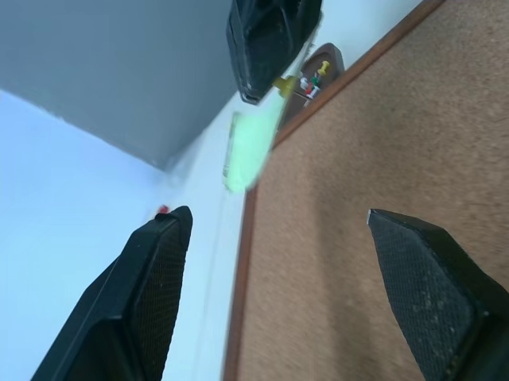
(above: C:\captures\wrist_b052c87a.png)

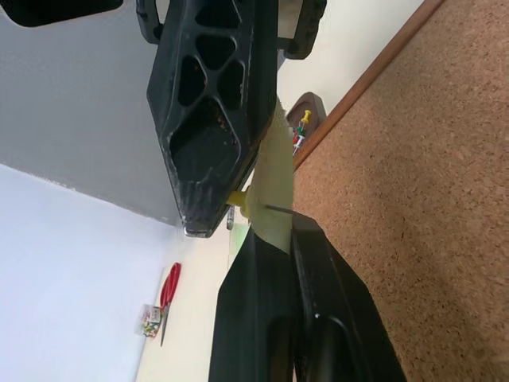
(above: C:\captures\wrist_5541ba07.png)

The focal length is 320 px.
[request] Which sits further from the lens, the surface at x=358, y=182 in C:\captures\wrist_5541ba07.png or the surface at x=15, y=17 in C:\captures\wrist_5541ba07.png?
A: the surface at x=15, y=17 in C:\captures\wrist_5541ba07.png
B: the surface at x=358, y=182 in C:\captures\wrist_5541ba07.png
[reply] B
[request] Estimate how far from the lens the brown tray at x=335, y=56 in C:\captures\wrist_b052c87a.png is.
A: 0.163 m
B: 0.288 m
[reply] B
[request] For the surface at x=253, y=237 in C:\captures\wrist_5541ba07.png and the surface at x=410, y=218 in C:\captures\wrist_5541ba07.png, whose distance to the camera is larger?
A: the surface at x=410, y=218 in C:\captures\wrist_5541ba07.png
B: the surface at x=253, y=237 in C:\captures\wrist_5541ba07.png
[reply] A
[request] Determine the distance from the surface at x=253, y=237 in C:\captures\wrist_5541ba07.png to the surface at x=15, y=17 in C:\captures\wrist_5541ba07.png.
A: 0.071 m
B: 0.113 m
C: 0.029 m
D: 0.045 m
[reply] B
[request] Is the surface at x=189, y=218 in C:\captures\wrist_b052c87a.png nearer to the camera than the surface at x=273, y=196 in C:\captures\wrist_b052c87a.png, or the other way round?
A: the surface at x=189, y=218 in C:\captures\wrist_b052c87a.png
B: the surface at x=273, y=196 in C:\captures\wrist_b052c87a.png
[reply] A
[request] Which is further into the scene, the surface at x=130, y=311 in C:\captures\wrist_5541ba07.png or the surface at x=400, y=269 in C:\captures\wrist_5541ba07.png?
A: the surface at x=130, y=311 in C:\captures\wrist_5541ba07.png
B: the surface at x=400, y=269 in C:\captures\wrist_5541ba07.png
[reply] A
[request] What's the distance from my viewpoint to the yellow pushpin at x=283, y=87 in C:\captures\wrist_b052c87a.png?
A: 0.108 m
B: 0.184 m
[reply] A
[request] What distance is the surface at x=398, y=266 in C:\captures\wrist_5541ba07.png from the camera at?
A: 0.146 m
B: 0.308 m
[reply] A
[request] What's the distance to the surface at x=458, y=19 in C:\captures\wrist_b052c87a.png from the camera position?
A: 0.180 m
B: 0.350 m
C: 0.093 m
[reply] A
